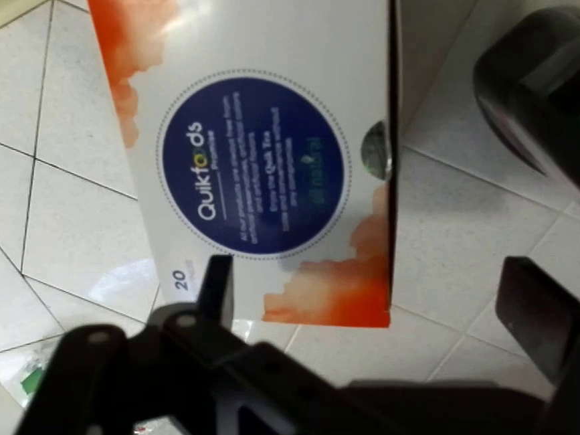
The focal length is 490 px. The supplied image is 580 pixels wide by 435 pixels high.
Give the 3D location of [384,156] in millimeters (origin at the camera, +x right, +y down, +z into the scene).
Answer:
(31, -20, 161)

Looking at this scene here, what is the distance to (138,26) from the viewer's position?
0.155 meters

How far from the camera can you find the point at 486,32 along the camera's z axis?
26.3 cm

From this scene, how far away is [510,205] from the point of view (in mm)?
308

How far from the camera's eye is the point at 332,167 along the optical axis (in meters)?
0.166

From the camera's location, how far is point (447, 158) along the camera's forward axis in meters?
0.299

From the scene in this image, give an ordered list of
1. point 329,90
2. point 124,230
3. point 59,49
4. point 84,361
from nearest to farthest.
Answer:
point 84,361
point 329,90
point 59,49
point 124,230

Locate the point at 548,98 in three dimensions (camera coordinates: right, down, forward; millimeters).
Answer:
(97, -45, 188)

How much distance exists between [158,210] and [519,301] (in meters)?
0.128

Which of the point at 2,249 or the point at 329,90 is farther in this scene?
the point at 2,249

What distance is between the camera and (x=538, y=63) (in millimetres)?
199

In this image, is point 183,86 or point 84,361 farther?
point 183,86

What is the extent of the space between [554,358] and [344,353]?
0.860 ft

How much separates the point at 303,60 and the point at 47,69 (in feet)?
0.717

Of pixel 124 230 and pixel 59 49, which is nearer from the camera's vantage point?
pixel 59 49

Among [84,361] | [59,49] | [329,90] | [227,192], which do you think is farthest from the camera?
[59,49]

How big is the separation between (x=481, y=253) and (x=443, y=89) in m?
0.113

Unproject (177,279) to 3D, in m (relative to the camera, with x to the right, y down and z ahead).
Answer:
(-0.047, 0.026, 0.201)

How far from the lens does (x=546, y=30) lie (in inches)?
8.36

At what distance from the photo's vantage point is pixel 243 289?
19.6 centimetres

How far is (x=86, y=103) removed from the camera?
1.010 feet

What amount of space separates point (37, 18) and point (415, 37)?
8.59 inches

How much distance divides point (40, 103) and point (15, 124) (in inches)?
1.04
